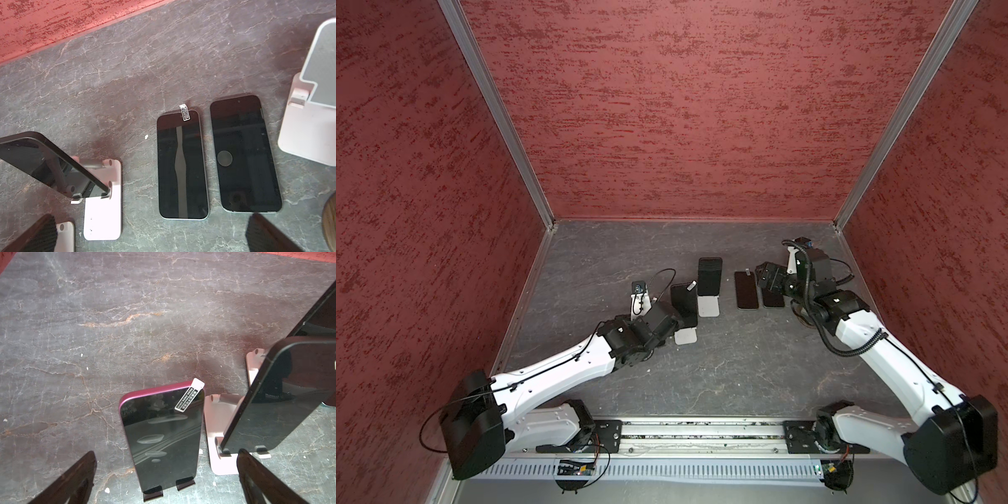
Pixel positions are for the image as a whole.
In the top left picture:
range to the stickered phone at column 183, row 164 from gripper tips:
204 mm
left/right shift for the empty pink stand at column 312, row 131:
Right: 206 mm
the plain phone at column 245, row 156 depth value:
264 mm
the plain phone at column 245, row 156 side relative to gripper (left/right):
Right
